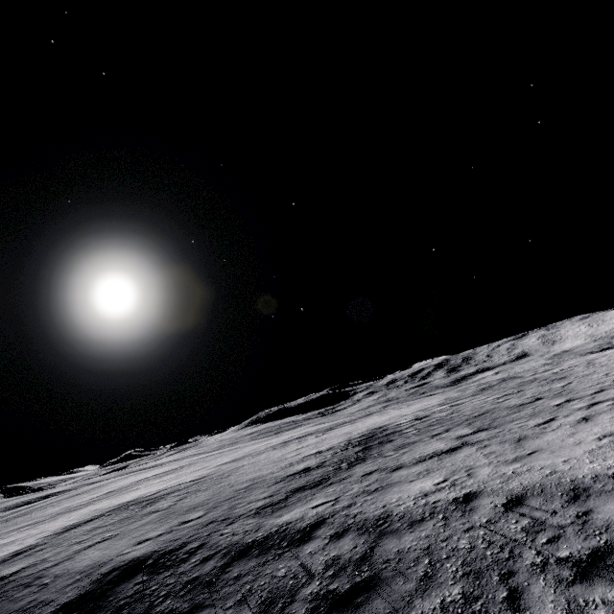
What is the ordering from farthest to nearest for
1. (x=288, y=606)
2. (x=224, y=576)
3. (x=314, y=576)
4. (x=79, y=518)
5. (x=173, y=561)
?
(x=79, y=518), (x=173, y=561), (x=224, y=576), (x=314, y=576), (x=288, y=606)

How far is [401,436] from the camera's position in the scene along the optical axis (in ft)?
53.1

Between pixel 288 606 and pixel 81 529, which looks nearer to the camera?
pixel 288 606

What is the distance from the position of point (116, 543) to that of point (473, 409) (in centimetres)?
1851

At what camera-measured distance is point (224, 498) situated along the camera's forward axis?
582 inches

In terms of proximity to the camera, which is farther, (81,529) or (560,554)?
(81,529)

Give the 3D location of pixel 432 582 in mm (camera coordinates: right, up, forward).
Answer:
(2187, -4819, 5363)

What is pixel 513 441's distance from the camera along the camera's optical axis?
9.89 metres

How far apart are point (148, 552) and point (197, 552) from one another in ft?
8.65

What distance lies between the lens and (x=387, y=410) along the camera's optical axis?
1451 inches

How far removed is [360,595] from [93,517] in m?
23.0

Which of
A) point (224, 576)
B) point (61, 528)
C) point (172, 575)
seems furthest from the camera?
point (61, 528)

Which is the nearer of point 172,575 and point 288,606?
point 288,606

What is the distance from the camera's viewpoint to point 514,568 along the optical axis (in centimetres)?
505

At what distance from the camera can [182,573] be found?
28.2ft

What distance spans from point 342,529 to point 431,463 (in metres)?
4.14

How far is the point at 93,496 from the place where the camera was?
122 ft

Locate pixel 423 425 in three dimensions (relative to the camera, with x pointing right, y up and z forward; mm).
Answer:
(6496, -6603, 17109)

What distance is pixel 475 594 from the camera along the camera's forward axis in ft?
16.0

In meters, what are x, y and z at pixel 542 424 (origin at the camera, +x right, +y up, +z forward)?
(8.16, -4.07, 10.64)

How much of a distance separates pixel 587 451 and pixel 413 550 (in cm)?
508

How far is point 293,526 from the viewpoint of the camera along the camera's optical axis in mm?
8945

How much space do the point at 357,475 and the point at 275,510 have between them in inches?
128
